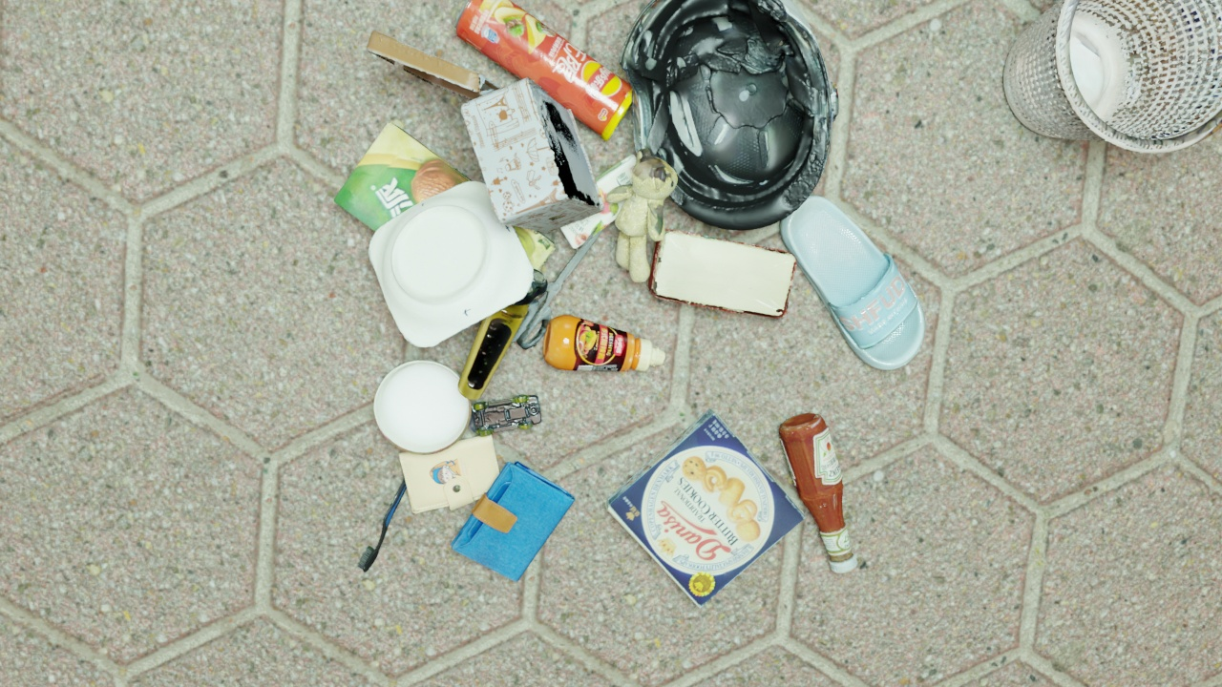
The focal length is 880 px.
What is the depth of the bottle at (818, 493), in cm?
110.7
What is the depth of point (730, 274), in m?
1.01
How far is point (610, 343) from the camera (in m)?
1.03
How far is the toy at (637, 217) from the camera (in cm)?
99.8
